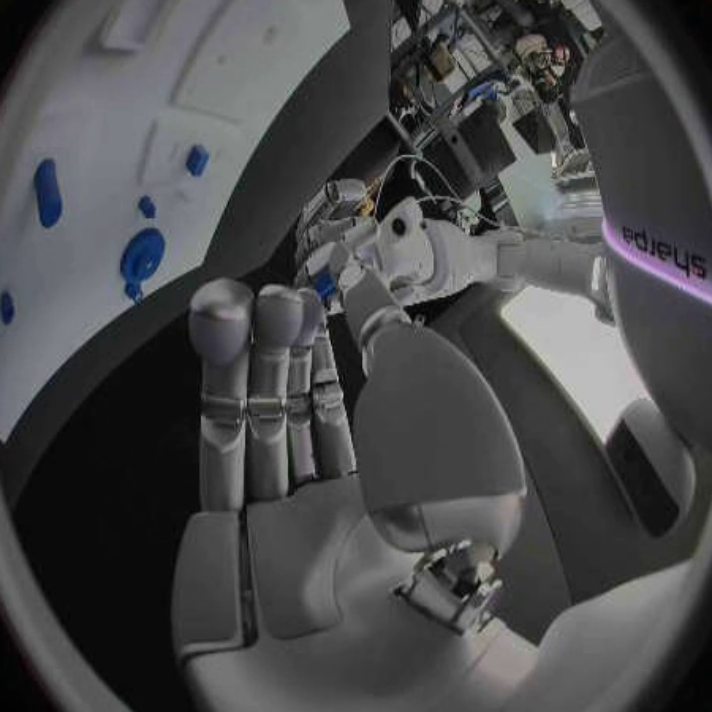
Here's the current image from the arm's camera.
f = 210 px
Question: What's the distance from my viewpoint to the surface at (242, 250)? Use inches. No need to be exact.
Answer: ~19 inches

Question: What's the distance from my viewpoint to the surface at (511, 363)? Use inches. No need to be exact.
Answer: ~65 inches

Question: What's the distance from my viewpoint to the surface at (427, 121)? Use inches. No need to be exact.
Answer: ~31 inches

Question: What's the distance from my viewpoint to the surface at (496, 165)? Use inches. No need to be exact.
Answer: ~31 inches

